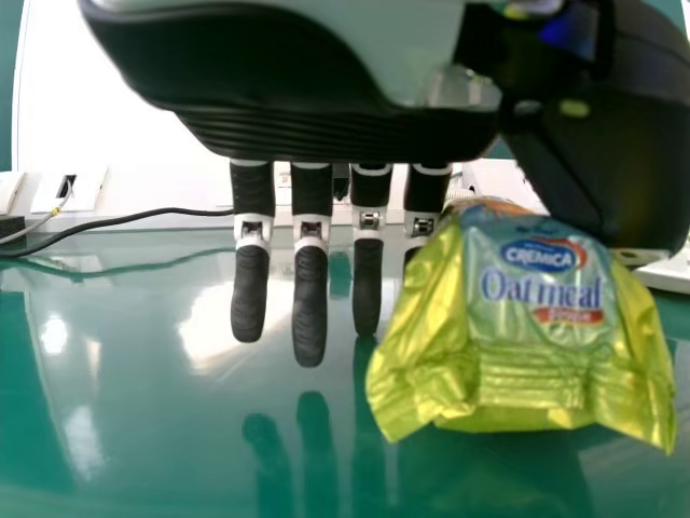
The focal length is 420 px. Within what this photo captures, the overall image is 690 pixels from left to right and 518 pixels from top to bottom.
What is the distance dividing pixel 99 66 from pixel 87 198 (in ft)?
0.695

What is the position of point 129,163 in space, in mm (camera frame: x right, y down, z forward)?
(-326, -123, 558)

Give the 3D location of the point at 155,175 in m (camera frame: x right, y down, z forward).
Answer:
(-0.273, -0.101, 0.543)

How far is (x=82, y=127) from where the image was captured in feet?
1.801

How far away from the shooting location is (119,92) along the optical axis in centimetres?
55.0

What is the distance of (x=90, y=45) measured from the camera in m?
0.535

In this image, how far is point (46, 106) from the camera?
537 millimetres

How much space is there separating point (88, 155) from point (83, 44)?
18.1cm

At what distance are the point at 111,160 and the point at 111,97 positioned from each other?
0.096m

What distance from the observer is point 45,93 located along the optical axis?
1.752 feet

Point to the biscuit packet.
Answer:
[539,325]

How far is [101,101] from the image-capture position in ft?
1.796

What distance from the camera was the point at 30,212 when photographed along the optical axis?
500 millimetres

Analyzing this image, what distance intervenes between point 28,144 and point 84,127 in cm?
11.4

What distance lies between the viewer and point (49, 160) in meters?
0.552
